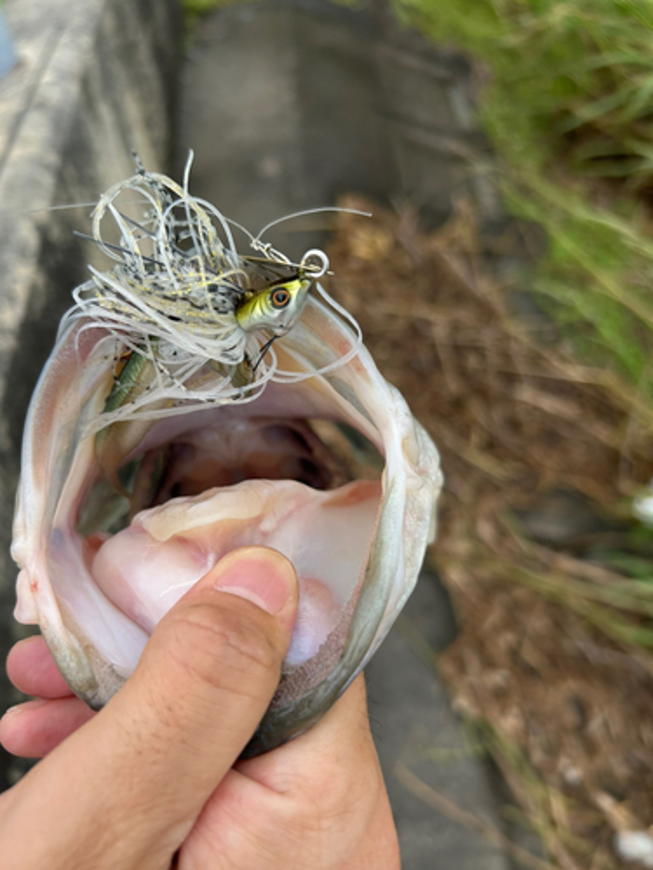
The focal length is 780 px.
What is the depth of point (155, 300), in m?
0.191
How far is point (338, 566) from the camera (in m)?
0.234
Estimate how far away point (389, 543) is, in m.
0.195
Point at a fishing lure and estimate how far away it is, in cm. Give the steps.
Position in the image: (188, 301)
Endpoints: (94, 225), (289, 381)
Apparent size = sqrt((289 - 94)**2 + (381 - 225)**2) = 250 px
Real size ~ 6.3 cm
Depth = focal length * real size / apparent size = 780 * 6.3 / 250 = 19.7 cm
